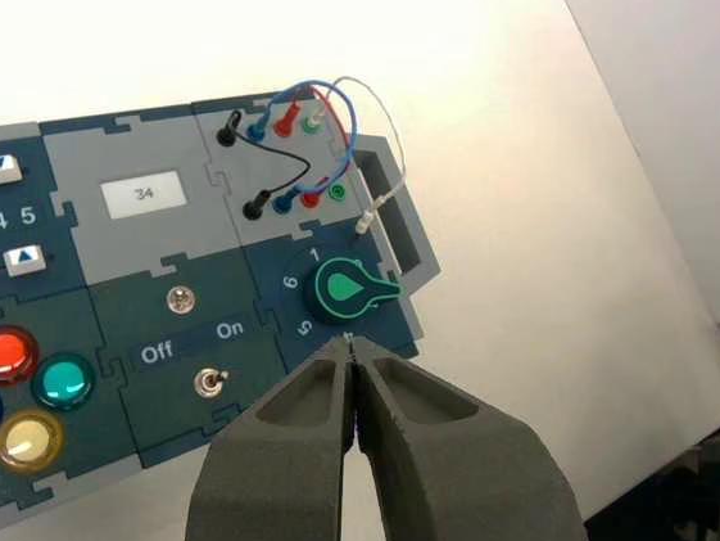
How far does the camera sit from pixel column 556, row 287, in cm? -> about 61.2 cm
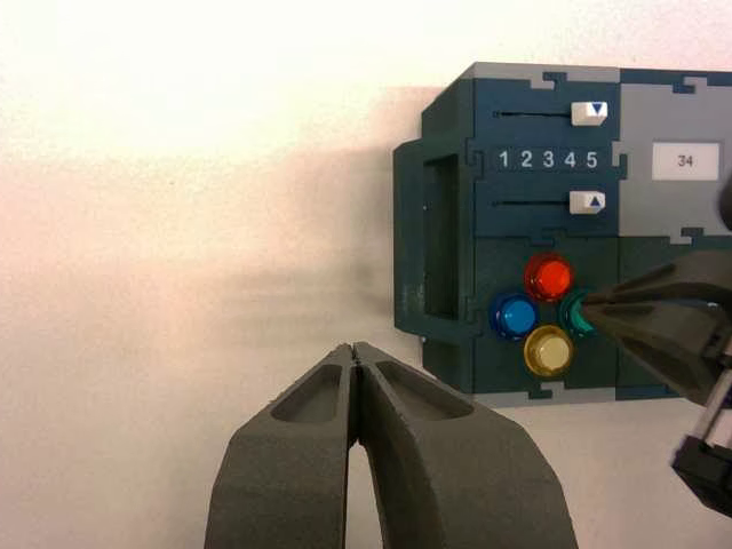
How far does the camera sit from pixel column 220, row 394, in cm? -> about 38.0 cm
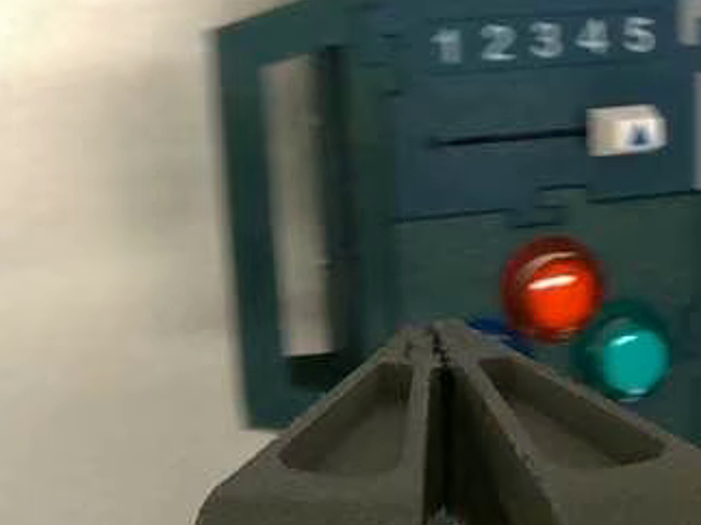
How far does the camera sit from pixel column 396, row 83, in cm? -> about 27.0 cm
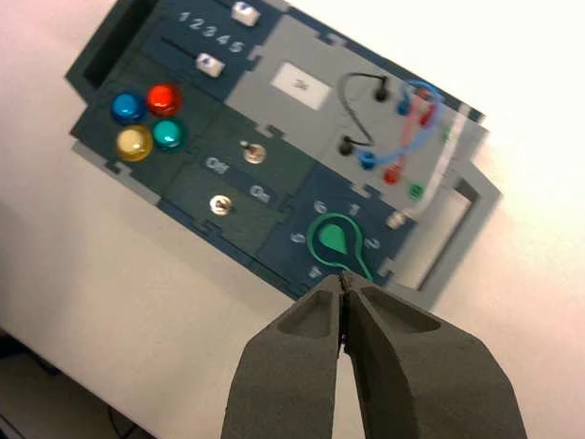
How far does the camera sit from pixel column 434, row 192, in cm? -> about 33.1 cm
